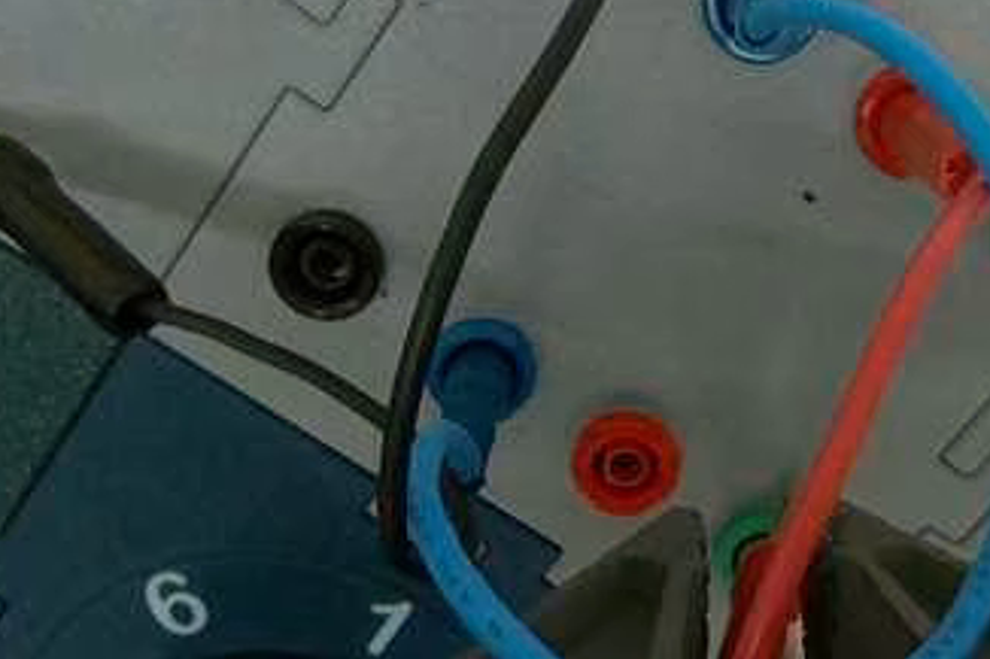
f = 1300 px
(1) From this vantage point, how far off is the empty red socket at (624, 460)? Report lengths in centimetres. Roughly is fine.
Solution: It's roughly 17 centimetres from the lens.
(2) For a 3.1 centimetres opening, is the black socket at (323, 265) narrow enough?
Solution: yes
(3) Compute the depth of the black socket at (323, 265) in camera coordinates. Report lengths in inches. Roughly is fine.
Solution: Around 6 inches.
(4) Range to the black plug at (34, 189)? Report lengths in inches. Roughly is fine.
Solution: It's roughly 6 inches from the lens.
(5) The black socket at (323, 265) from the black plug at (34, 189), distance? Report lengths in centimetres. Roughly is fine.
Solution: I'd say 3 centimetres.
